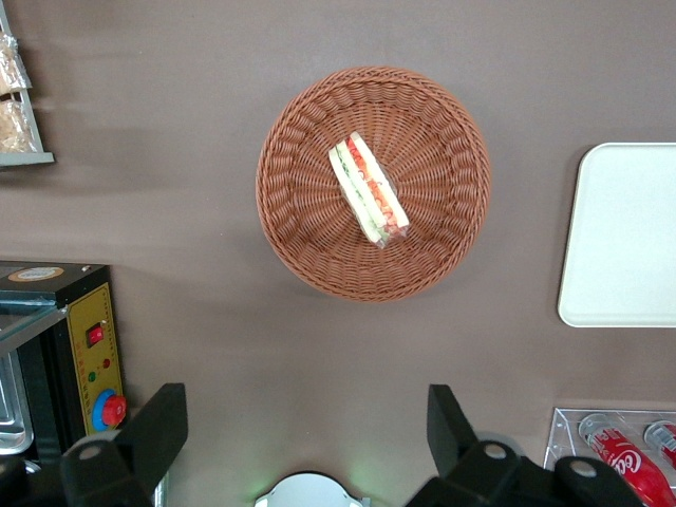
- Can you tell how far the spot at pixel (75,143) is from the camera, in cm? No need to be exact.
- ~56 centimetres.
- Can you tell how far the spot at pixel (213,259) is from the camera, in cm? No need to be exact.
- ~60 centimetres.
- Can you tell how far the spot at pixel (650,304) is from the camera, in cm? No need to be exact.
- ~60 centimetres.
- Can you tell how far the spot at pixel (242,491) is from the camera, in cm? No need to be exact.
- ~71 centimetres.
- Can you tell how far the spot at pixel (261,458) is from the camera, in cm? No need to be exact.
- ~69 centimetres.
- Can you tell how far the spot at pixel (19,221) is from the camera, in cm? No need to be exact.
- ~59 centimetres.
